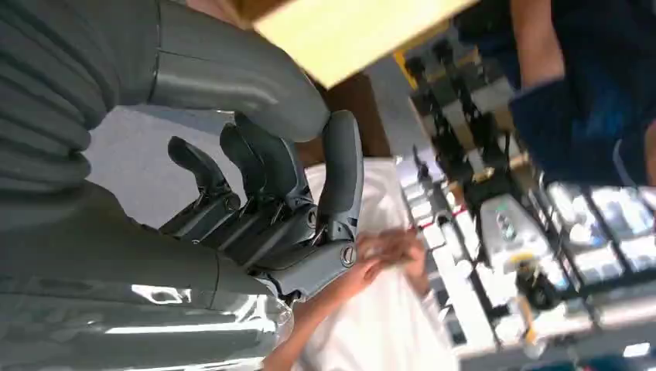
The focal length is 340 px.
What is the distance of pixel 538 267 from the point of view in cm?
167.0
